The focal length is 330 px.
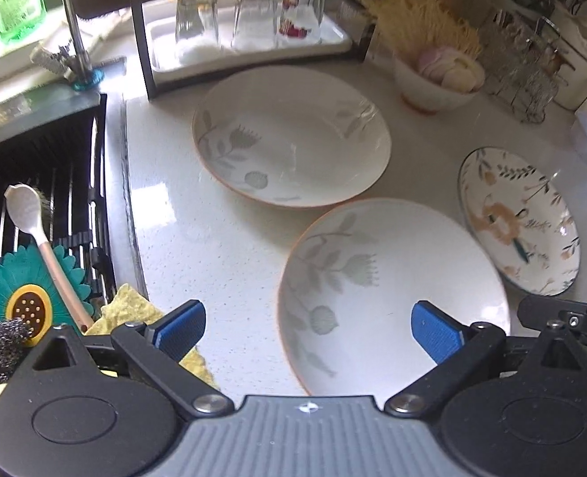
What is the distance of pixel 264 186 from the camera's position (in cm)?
28.7

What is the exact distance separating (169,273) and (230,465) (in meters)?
0.22

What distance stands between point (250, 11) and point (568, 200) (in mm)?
509

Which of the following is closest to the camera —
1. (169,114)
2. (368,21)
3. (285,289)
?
(285,289)

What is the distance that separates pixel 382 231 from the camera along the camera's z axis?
26.8cm

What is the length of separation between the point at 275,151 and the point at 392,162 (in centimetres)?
12.2

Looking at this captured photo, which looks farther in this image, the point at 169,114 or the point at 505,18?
the point at 505,18

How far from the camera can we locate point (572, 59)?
0.40 meters

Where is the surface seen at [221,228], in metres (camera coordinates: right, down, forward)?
(-0.059, -0.008, 0.271)

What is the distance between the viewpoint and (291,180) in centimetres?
29.8

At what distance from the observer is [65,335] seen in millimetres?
81

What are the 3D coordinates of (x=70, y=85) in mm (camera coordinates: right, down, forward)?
(-299, -197, 335)

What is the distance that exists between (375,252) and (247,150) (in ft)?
0.49

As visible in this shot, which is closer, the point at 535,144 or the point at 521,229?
the point at 521,229

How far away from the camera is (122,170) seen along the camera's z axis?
0.937 ft

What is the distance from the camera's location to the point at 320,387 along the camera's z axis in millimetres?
203

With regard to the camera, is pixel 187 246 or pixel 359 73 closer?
pixel 187 246

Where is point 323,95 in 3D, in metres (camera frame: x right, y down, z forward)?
(0.031, -0.153, 0.334)

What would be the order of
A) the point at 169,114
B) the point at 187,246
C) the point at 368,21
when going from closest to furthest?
1. the point at 187,246
2. the point at 169,114
3. the point at 368,21

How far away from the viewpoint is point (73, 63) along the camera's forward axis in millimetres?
310

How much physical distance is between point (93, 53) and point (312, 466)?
19.68 inches

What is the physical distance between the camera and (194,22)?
1.117ft

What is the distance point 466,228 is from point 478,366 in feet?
0.84
